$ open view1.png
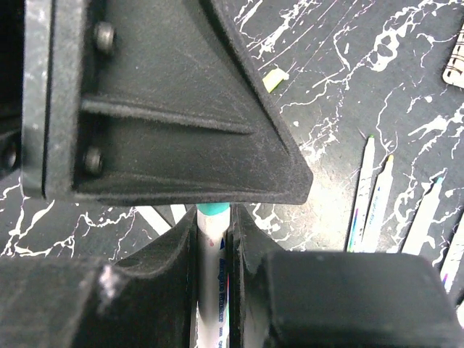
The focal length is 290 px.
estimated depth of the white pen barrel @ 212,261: 0.111 m.
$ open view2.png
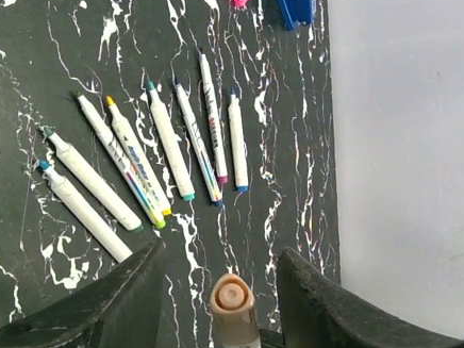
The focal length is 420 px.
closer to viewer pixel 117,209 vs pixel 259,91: Pixel 117,209.
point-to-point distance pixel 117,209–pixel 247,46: 0.261 m.
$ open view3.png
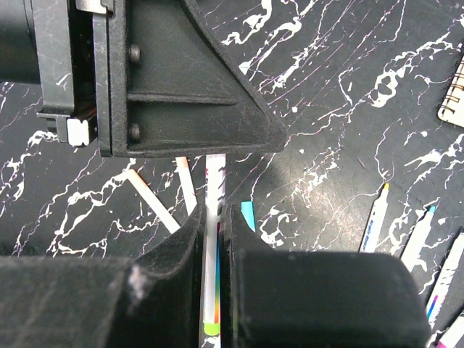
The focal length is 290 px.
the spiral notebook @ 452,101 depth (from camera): 0.282 m.
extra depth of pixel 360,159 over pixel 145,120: 0.181 m.
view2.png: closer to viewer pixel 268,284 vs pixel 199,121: Pixel 199,121.
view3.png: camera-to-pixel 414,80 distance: 0.301 m.
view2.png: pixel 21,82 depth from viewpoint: 0.263 m.
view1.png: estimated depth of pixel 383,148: 0.270 m.
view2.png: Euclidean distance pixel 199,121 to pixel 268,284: 0.241 m.
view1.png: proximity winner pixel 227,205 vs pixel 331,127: Pixel 227,205.
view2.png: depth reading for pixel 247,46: 0.484 m.
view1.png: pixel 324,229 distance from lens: 0.272 m.
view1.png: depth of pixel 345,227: 0.270 m.
